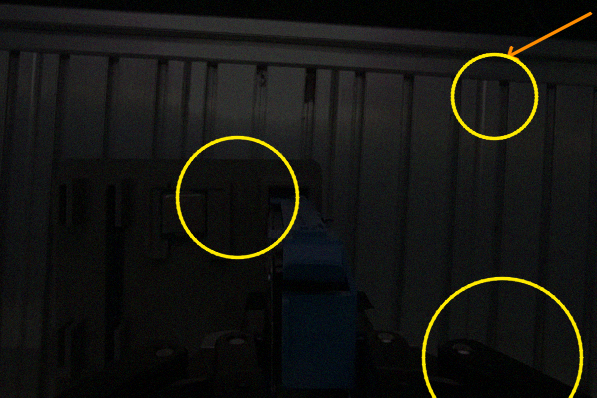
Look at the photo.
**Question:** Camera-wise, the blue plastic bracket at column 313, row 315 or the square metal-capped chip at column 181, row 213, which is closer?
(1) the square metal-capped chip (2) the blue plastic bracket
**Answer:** 2

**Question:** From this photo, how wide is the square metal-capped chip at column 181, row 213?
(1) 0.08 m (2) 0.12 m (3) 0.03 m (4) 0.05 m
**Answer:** 3

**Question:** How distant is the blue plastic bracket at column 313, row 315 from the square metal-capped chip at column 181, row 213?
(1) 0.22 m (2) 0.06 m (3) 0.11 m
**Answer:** 1

